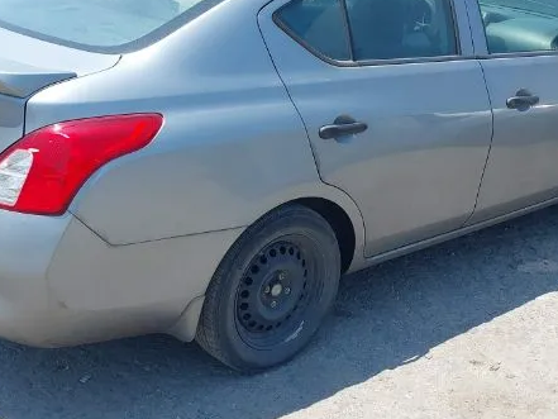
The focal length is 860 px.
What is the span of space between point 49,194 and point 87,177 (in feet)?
0.42

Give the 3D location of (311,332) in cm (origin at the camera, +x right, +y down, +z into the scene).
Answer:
(13, 50, 358)

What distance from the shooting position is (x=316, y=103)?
3247 mm

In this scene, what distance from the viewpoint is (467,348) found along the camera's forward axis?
3730mm

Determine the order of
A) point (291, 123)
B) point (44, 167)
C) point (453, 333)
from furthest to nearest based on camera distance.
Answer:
point (453, 333)
point (291, 123)
point (44, 167)

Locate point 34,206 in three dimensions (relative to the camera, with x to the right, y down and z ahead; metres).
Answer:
(-0.77, -0.01, 2.67)

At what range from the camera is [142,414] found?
3133 mm

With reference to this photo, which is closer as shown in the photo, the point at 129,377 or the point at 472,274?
the point at 129,377

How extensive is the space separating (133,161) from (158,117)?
0.60 feet

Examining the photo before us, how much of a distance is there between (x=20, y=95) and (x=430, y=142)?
5.75 ft

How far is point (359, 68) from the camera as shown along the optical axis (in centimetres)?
344

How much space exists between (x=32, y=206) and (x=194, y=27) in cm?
88

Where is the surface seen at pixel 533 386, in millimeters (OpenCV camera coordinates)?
(995, 691, 3484)

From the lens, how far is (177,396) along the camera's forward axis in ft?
10.7

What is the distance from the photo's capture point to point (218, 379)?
3380 mm

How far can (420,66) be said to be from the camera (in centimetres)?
367

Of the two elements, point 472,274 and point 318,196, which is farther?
point 472,274

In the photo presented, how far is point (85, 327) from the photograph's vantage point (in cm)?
289

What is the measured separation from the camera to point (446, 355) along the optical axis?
367cm

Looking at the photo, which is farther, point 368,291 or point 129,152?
point 368,291

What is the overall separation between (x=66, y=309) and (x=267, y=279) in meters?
0.85

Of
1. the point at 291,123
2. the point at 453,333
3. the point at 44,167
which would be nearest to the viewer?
the point at 44,167

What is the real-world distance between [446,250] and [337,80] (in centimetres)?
167
